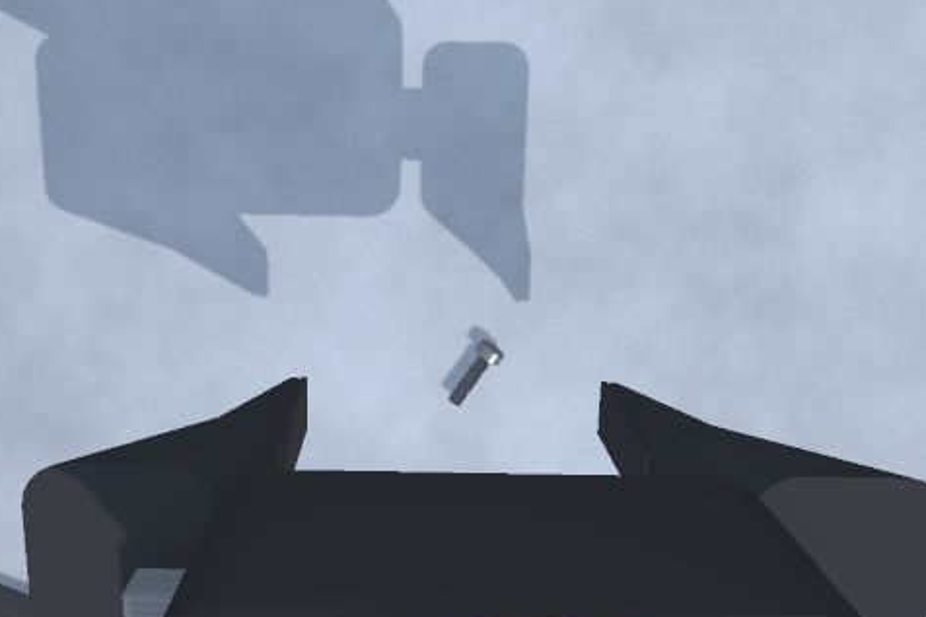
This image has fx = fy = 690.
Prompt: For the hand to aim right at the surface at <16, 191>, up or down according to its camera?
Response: up

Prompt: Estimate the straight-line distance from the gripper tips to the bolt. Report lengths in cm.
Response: about 3.1 centimeters

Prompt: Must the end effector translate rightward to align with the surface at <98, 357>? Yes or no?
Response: no

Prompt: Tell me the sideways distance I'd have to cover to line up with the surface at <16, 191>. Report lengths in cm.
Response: 11.6 centimeters to the left

